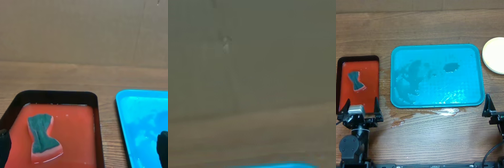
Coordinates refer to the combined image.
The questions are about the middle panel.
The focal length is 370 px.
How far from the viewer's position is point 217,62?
2.100ft

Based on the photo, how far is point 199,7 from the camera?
61.6 cm

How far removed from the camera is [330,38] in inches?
23.30

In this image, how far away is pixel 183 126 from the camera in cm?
65.3

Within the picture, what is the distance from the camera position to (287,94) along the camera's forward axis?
2.089ft

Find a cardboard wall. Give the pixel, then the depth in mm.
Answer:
(263,9), 598 mm

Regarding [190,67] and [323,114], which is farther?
[190,67]

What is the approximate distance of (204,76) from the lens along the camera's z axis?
654 mm

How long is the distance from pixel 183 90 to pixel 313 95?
22.9cm

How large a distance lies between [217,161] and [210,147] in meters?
0.046

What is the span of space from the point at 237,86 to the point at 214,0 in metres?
0.145

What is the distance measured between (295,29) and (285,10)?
3.3 cm

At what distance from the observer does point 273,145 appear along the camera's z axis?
523 mm

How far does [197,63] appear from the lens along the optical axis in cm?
64.8

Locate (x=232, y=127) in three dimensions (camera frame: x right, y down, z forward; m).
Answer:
(-0.030, 0.071, 0.606)

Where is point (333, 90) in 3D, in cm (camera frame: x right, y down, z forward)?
(13.8, 1.2, 61.9)
